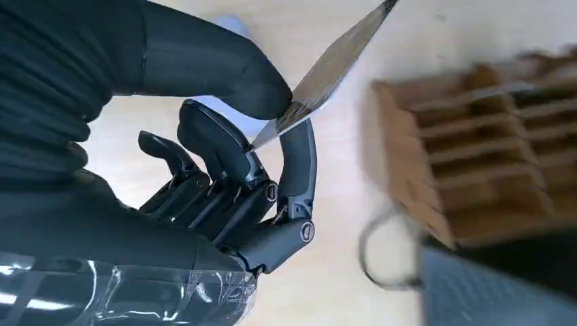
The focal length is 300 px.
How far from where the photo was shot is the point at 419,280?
1.562 feet

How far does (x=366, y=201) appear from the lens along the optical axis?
1.341 feet

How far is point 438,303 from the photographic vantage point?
46.3cm

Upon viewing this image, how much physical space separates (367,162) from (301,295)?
226mm

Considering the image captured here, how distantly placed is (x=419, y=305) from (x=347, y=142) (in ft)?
1.063

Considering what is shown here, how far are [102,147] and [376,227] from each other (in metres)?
0.371

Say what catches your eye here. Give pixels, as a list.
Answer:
- card [333, 64]

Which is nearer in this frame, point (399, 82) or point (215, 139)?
point (215, 139)

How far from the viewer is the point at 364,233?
42.6 cm

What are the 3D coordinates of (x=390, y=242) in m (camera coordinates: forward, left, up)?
(0.440, -0.153, -0.116)

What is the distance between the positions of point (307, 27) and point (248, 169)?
0.814 feet

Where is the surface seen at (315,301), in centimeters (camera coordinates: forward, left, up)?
(45.4, -4.1, -21.2)

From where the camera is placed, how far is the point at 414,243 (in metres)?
0.448

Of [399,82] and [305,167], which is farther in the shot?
[399,82]

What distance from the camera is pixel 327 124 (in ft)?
1.197

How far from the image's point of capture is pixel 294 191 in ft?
0.430

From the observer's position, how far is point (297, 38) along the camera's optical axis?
32.8 centimetres
